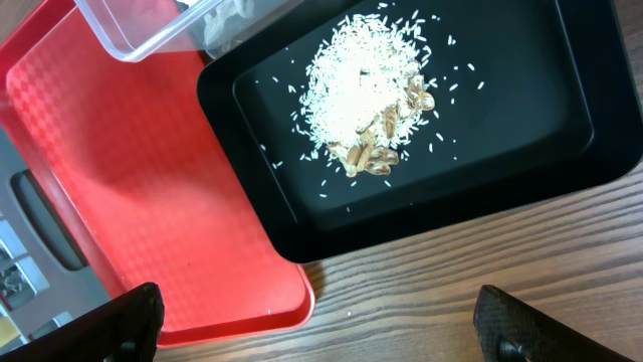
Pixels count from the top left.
does the tool need to go right to center on the red serving tray at (105, 125)
Yes or no?
No
What advance is still needed to bring the fingertips level with the red serving tray at (105, 125)? Roughly is fine.
28 centimeters
